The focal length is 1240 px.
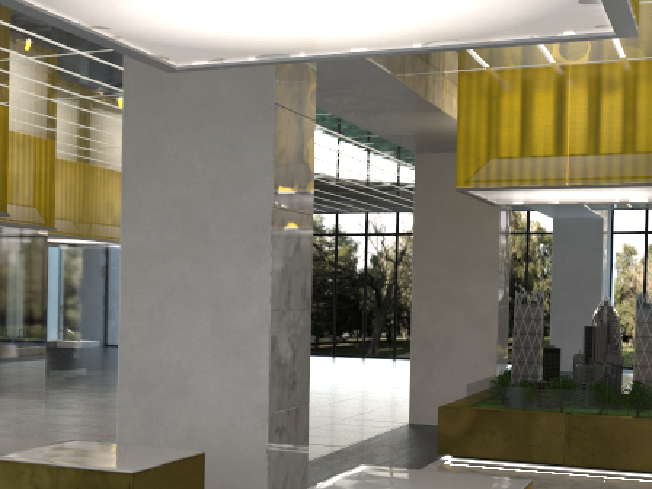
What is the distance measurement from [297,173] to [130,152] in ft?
5.63

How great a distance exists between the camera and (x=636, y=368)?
71.6 feet

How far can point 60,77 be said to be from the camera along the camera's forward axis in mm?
19547

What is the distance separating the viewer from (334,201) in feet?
153

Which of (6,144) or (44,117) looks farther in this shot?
(44,117)

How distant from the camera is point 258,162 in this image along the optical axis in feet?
40.7

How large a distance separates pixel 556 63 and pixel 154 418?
9.59 meters

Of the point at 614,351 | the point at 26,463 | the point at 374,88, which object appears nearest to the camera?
the point at 26,463

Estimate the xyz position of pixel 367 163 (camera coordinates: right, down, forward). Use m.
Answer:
(0.96, -2.06, 33.42)

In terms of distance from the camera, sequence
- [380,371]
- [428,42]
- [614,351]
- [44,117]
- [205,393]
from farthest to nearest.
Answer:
[380,371]
[44,117]
[614,351]
[205,393]
[428,42]

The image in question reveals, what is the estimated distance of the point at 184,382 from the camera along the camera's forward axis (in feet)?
41.1

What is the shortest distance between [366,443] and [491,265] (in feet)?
17.2

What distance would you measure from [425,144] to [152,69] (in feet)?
40.6

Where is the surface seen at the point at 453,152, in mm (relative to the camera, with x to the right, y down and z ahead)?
(2349, -1780, 25895)

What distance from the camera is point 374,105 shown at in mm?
19505

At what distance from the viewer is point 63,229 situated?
31.3 metres

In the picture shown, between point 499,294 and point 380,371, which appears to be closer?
point 499,294

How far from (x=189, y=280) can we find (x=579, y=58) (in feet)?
28.2

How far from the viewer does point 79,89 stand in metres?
20.7

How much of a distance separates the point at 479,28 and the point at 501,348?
1841 cm

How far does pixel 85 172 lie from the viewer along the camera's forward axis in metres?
32.5

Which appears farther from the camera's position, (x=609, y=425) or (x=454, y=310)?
(x=454, y=310)

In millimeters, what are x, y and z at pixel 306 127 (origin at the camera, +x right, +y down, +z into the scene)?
(-225, -1214, 13388)
